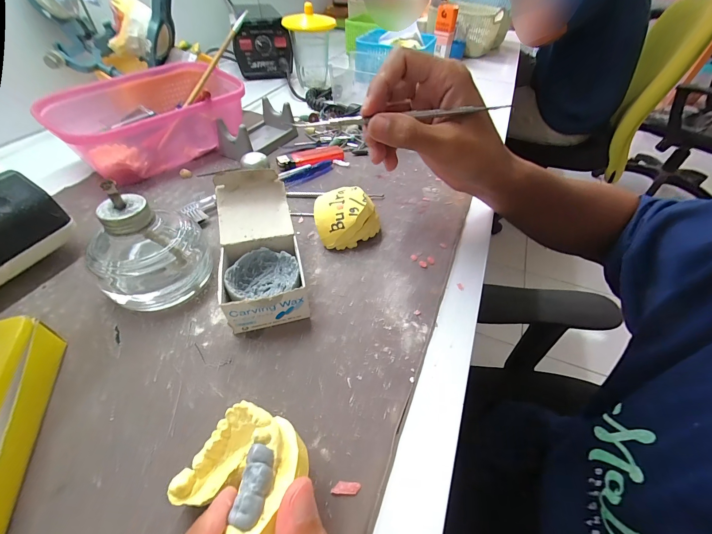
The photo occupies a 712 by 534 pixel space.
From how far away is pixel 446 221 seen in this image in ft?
1.001

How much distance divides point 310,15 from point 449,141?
0.433m

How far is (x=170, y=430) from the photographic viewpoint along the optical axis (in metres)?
0.171

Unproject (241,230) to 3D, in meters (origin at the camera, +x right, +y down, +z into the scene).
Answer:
(-0.086, -0.027, 0.229)

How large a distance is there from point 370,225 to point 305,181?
11.6 cm

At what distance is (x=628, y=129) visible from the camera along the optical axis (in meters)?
1.049

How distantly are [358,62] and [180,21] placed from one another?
452 mm

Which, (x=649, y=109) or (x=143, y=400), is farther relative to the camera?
(x=649, y=109)

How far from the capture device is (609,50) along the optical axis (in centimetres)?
94.3

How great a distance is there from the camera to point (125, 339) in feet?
0.682

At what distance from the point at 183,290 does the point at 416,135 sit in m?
0.203

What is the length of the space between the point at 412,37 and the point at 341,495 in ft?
2.264

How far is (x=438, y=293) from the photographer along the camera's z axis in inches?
9.59

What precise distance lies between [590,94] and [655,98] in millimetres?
184

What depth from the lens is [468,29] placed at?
662mm

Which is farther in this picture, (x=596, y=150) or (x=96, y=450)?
(x=596, y=150)

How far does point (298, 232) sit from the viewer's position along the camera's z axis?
0.935ft

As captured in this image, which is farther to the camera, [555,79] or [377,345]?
[555,79]

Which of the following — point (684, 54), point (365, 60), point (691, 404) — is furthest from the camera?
point (684, 54)

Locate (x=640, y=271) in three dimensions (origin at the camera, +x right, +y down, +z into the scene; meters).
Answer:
(0.271, 0.004, 0.291)

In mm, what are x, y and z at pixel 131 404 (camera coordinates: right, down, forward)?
(-131, 81, 179)

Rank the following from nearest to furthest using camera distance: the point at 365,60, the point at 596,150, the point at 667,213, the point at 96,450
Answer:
the point at 96,450
the point at 667,213
the point at 365,60
the point at 596,150

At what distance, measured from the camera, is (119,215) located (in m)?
0.191
